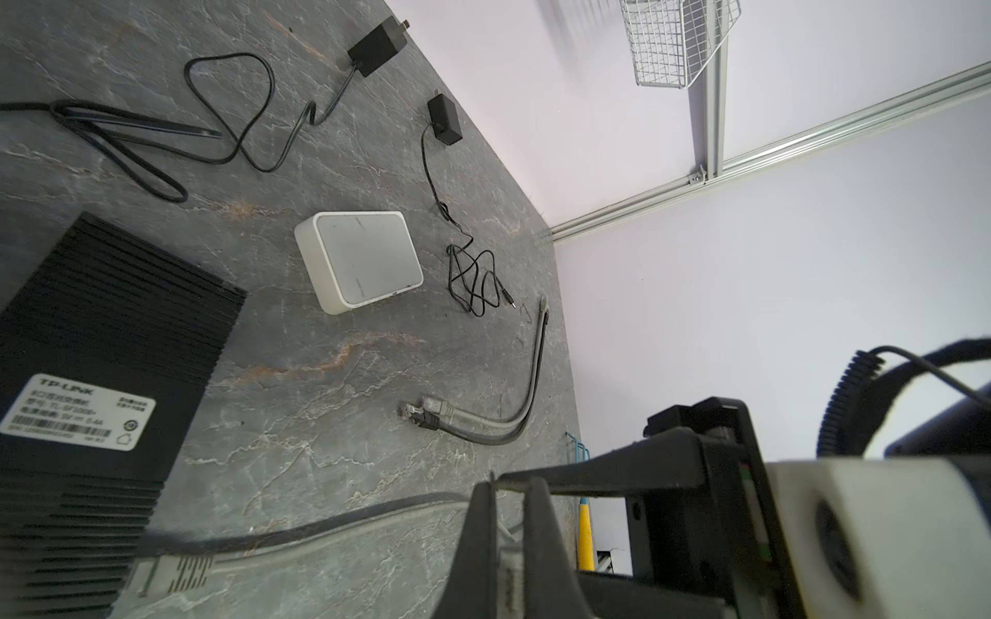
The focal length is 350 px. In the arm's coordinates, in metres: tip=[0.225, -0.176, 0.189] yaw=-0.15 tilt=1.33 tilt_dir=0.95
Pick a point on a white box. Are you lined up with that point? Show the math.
White box: pixel (356, 248)
Spot straight below the gripper: (165, 527)
Error right in the image ≈ 0.037 m
Error up in the image ≈ 0.178 m
Image right, in the arm's axes = (cos(yaw), sin(yaw)) = (cos(-0.15), sin(-0.15)) = (0.989, -0.149)
Image up, in the arm's axes = (-sin(yaw), cos(yaw)) = (0.149, 0.989)
Move = error right × image right + error up × image up = 0.037 × (0.989, -0.149) + 0.178 × (0.149, 0.989) = (0.063, 0.171) m
Target = tip + move = (0.225, -0.176) + (0.063, 0.171) = (0.288, -0.005) m
Distance to move = √(0.063² + 0.171²) = 0.182 m
Lined up (within 0.02 m)? 0.182 ≥ 0.02, so no
